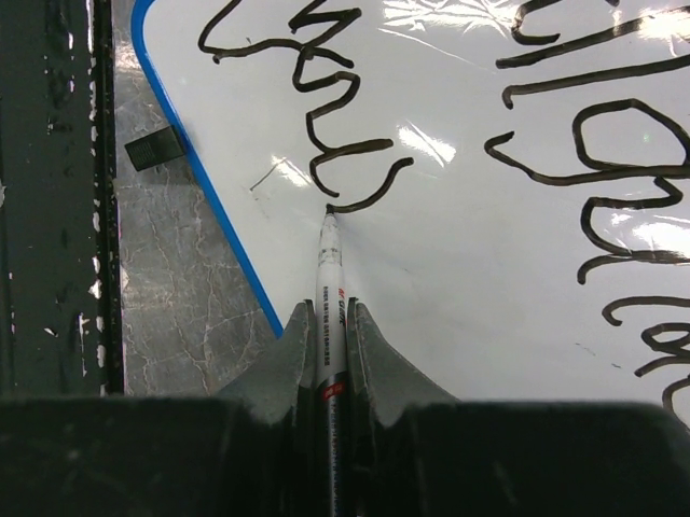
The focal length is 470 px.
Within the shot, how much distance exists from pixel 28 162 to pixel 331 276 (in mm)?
160

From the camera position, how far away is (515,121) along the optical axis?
0.500 ft

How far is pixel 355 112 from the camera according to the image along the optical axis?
0.17 meters

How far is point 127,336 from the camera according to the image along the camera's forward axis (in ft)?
0.76

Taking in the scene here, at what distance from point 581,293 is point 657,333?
0.091 feet

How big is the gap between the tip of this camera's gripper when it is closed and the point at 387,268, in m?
0.05

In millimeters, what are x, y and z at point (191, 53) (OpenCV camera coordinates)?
(-62, -83, 187)

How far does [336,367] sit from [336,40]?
122 millimetres

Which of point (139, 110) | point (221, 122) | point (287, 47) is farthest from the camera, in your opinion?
point (139, 110)

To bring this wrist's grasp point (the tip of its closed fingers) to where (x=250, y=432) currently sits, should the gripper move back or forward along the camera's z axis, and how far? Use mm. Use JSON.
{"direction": "back", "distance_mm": 113}

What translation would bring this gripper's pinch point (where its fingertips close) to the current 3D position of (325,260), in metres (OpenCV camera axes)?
(-0.004, -0.017, 0.017)

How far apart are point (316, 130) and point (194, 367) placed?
142 millimetres

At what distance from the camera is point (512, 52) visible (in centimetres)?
14.5

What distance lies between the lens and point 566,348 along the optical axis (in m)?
0.17

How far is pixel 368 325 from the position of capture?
0.12 metres

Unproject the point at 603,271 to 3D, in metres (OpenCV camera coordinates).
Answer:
(0.088, 0.005, 0.160)

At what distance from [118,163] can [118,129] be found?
0.052 ft

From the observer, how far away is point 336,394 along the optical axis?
9.2 centimetres

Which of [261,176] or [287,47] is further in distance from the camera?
[261,176]

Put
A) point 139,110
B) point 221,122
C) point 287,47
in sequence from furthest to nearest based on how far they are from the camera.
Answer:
point 139,110 → point 221,122 → point 287,47

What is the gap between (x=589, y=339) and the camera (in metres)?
0.17

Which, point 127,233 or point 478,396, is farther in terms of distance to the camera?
point 127,233

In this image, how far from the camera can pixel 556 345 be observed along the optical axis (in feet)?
0.58

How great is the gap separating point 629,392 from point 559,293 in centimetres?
4.7

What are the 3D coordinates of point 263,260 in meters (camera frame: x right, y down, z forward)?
(-0.037, 0.001, 0.212)

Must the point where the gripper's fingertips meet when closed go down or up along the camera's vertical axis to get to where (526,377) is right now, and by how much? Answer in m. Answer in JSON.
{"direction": "down", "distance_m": 0.030}

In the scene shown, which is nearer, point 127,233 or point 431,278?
point 431,278
